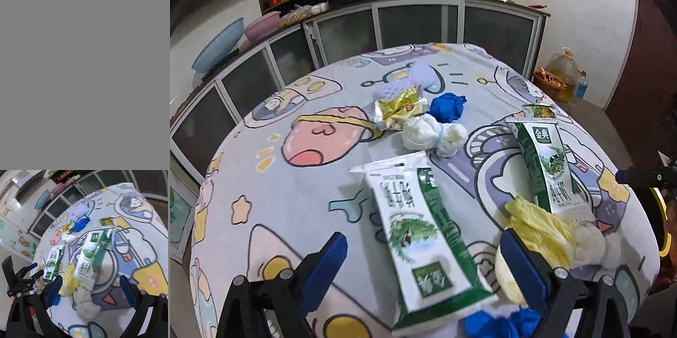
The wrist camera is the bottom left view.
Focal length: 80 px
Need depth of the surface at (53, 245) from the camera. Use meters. 0.441 meters.
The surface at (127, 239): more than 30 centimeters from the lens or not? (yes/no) No.
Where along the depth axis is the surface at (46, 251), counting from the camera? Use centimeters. 46.9 centimeters.
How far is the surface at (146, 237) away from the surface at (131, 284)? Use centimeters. 14.2 centimeters.
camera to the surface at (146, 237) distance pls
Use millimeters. 148 millimeters.
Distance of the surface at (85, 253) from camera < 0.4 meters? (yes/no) Yes.
